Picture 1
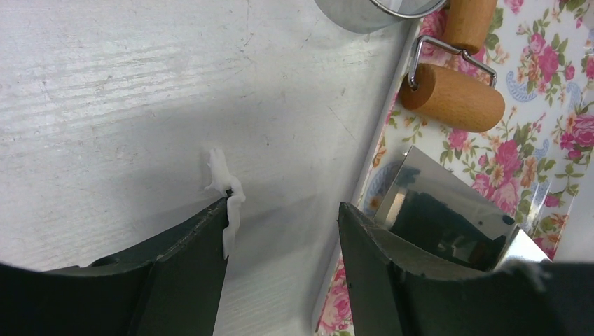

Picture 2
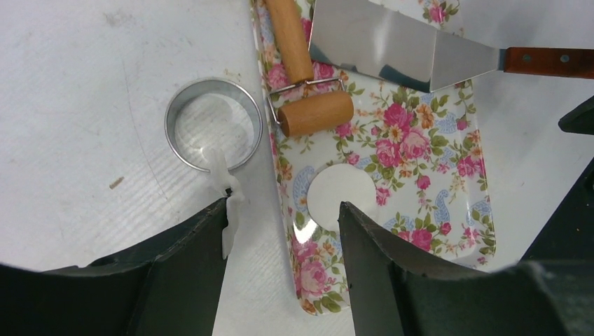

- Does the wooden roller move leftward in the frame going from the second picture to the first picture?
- no
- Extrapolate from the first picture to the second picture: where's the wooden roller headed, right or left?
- left
